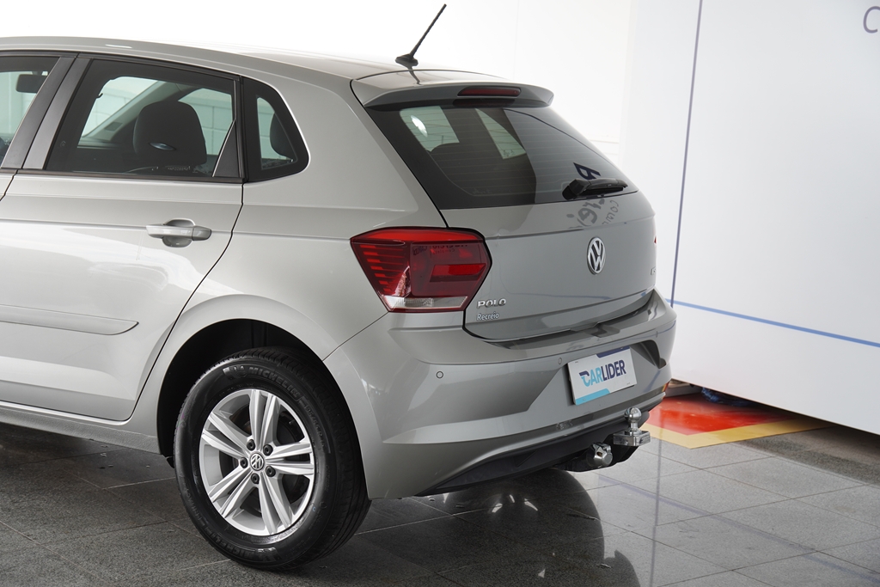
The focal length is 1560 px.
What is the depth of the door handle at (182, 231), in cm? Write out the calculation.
Opposite edges: (148, 234), (211, 230)
True size ≈ 18.0 cm
Size in the image = √((211 - 148)² + (234 - 230)²) = 63 px
Distance from the camera = focal length · true size / size in the image = 1560 · 18.0 / 63 = 445.7 cm
